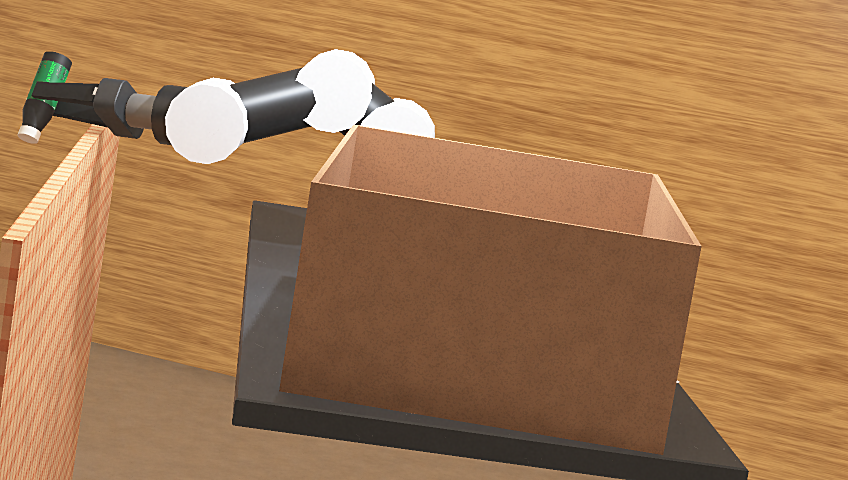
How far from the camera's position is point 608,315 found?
6.924 ft

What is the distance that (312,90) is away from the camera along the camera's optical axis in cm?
286.5

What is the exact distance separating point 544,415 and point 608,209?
61.5 cm

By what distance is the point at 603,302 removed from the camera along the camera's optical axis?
2.11m

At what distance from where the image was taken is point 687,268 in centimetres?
210.0

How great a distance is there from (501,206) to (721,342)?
257.8 cm

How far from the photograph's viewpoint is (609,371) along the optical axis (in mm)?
2119

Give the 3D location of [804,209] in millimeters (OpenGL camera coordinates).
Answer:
(930, 75, -5074)

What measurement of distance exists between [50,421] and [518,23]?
273.2 cm

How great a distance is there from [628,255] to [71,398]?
1.28 metres

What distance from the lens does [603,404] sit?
2125 millimetres

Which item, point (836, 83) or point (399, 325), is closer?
point (399, 325)

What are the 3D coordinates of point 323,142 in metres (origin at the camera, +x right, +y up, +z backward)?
(-0.265, 0.257, -5.480)

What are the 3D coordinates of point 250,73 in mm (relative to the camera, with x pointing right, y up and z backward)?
(-462, 444, -5531)

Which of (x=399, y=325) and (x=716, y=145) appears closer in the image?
(x=399, y=325)

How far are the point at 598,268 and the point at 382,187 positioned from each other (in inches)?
25.40

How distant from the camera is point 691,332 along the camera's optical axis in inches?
204.65

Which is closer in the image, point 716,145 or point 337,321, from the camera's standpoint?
point 337,321

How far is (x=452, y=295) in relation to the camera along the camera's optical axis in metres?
2.11

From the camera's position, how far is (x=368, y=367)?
6.981 feet

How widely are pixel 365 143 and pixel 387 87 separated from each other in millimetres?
2729
